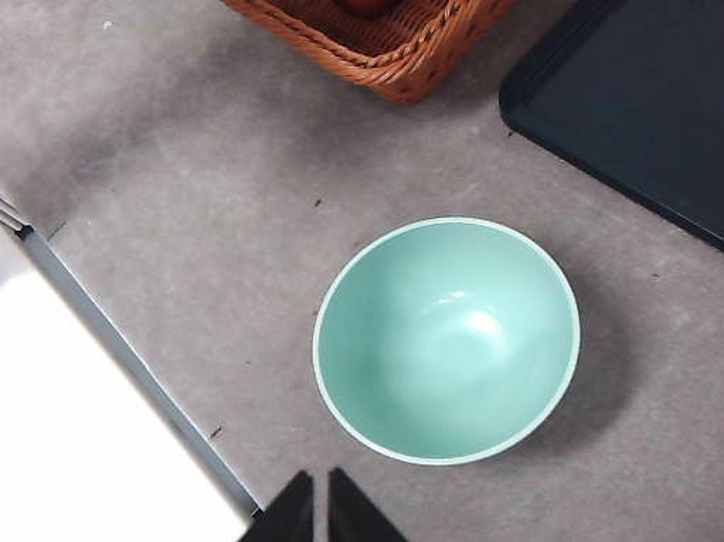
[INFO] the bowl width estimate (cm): 12.6
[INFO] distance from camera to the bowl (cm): 34.4
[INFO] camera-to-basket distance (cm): 34.5
